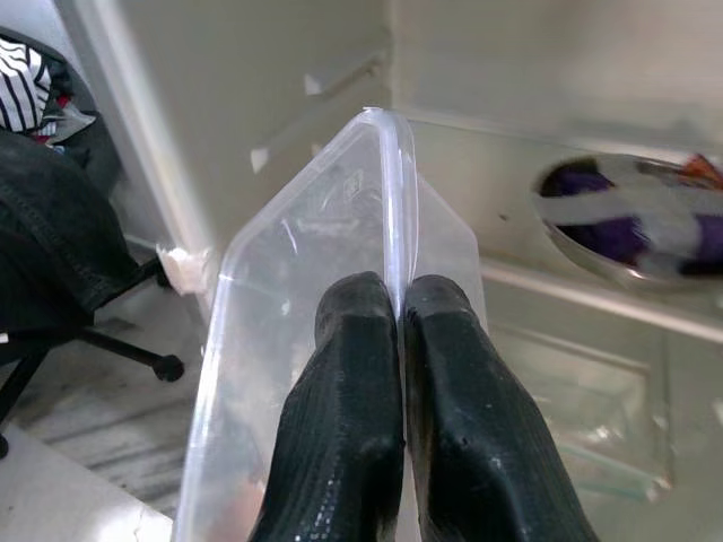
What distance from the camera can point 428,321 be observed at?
7.3 cm

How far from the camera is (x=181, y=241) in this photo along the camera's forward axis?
302 millimetres

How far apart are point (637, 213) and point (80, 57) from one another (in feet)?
1.120

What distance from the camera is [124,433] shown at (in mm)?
934

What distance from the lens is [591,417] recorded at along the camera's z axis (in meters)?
0.463

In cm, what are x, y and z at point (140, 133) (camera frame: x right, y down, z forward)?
(-12.4, -7.5, 25.4)

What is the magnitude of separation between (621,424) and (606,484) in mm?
62

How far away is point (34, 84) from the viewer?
0.776 m

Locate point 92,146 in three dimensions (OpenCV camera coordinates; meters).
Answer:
(-0.500, -0.224, 0.840)

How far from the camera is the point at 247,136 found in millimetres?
321

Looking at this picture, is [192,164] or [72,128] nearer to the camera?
[192,164]

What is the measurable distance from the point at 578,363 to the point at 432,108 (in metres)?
0.325

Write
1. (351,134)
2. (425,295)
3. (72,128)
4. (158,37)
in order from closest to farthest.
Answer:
(425,295) → (351,134) → (158,37) → (72,128)

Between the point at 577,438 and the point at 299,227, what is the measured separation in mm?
408

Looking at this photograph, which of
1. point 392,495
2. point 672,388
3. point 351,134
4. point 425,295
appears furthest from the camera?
point 672,388

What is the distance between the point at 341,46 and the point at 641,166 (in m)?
0.264

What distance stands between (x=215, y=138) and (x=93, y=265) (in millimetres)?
532

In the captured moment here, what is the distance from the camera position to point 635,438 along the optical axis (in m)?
0.439

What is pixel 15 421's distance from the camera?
969 mm

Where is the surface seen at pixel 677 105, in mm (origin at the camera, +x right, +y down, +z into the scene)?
(282, -144, 404)

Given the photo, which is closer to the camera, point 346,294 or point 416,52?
point 346,294

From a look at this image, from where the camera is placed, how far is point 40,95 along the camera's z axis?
0.788 metres

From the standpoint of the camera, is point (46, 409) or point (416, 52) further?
point (46, 409)
